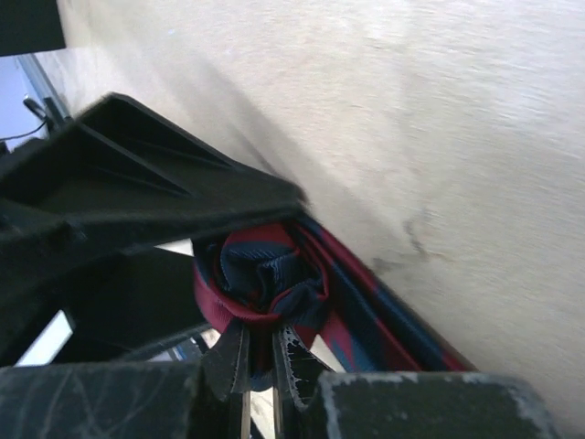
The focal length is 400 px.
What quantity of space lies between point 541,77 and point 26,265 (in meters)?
0.128

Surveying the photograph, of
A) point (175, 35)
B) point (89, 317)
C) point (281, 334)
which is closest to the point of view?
point (281, 334)

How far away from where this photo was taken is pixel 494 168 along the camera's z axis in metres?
0.092

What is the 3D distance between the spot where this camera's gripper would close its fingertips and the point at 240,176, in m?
0.055

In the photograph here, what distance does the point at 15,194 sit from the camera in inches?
4.45

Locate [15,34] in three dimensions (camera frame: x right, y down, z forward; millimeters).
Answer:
(-246, -165, 338)

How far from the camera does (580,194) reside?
8.0 cm

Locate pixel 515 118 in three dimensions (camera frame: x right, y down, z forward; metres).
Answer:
(0.046, -0.021, 0.085)

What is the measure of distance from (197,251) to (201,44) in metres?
0.092

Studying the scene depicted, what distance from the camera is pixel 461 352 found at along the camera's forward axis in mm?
118

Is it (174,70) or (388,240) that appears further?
(174,70)

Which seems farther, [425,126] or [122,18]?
[122,18]

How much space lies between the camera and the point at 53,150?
123 mm

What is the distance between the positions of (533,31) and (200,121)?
0.155m

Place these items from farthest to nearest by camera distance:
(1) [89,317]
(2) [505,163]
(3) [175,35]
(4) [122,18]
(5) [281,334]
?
(4) [122,18]
(3) [175,35]
(1) [89,317]
(5) [281,334]
(2) [505,163]

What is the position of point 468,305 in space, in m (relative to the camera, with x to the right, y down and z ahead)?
(0.048, 0.024, 0.110)

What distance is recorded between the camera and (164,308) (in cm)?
17.4

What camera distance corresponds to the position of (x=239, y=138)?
0.577 feet

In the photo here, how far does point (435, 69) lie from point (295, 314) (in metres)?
0.087

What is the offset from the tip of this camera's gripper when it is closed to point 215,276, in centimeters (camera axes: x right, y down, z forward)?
(-1.9, -1.6, 0.3)

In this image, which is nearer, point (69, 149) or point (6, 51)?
point (69, 149)

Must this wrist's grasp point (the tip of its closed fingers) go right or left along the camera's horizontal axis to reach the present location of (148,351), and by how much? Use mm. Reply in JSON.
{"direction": "left", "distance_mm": 49}

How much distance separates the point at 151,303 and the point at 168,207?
64 millimetres

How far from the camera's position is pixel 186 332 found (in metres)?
0.168

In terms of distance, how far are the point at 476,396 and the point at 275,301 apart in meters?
0.109

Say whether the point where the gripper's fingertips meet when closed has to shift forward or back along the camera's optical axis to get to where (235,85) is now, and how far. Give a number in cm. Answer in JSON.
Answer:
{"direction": "forward", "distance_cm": 1.9}

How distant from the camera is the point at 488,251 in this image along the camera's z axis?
100mm
